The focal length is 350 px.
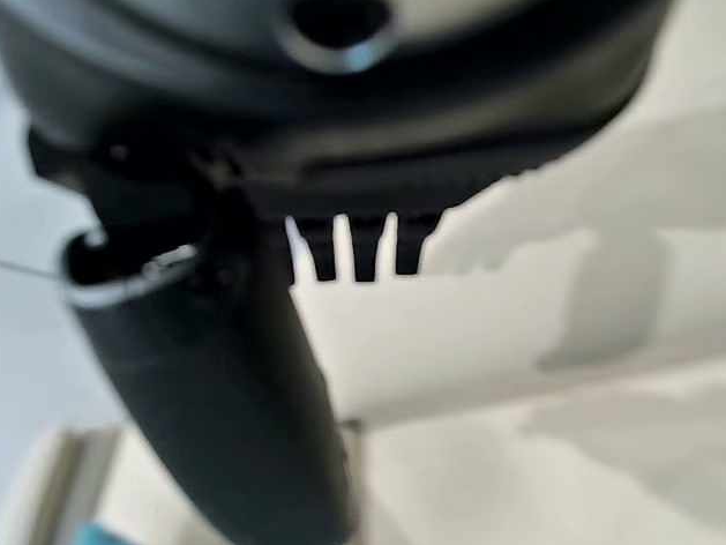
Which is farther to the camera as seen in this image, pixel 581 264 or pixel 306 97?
pixel 581 264

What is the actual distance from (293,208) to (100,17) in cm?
3.7

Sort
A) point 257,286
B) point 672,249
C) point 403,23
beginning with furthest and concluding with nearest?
point 672,249, point 257,286, point 403,23

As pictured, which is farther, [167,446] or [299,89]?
[167,446]

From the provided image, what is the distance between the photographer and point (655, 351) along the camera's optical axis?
20.2cm

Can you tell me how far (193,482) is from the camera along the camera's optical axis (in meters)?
0.071

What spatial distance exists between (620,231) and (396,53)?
0.189 m

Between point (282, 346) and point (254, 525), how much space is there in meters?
0.049

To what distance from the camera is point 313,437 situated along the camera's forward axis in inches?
3.17

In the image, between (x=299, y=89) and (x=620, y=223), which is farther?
(x=620, y=223)

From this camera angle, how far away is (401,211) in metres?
0.074

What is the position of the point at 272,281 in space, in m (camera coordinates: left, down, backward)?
(0.017, 0.002, -0.066)

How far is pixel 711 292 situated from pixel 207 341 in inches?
9.08

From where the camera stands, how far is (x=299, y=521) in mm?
86

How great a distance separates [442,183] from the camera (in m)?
0.064

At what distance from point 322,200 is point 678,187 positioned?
180mm

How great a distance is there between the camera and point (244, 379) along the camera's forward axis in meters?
0.063

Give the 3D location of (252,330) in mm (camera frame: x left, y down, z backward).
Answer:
(20, 11, -62)

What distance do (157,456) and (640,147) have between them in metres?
0.215

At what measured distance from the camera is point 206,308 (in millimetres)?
56

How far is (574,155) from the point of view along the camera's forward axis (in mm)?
181

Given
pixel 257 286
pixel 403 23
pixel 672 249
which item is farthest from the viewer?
pixel 672 249

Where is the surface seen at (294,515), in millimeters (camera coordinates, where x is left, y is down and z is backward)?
(17, 60, -84)
